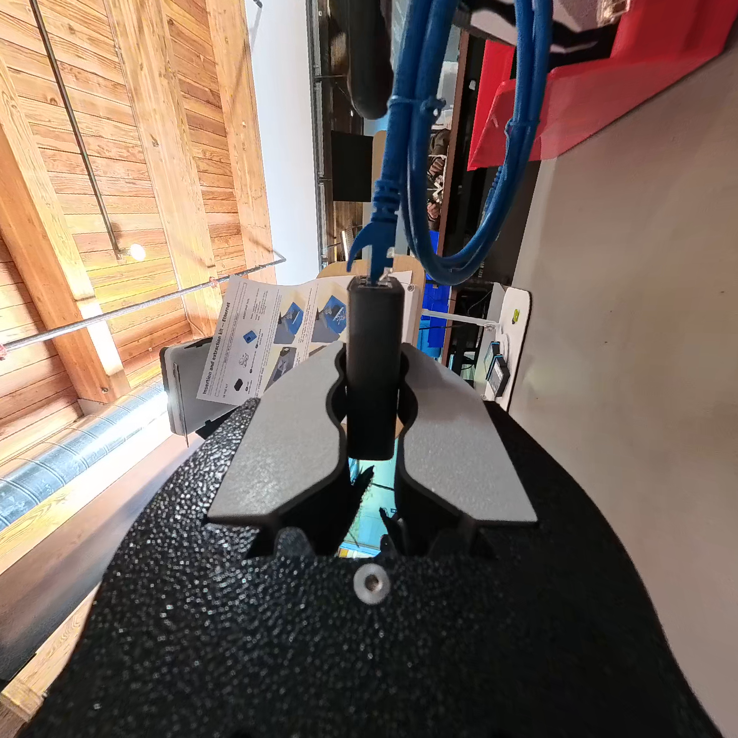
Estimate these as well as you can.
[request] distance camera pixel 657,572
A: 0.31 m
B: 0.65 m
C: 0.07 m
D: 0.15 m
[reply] D: 0.15 m
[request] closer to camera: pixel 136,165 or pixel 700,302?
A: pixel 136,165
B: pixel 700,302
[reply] B: pixel 700,302
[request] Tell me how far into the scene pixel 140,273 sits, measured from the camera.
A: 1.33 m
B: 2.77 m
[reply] B: 2.77 m
